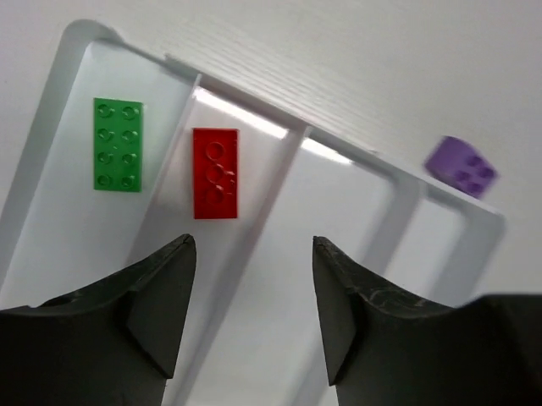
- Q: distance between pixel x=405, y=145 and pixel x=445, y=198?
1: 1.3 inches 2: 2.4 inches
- 2
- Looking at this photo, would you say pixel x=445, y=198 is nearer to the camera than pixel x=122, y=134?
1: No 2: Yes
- 1
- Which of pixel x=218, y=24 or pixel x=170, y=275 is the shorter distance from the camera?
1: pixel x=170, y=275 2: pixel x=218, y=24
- 1
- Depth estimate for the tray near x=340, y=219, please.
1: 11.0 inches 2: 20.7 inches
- 1
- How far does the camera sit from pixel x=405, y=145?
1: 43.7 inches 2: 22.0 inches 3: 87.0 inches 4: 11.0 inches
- 4
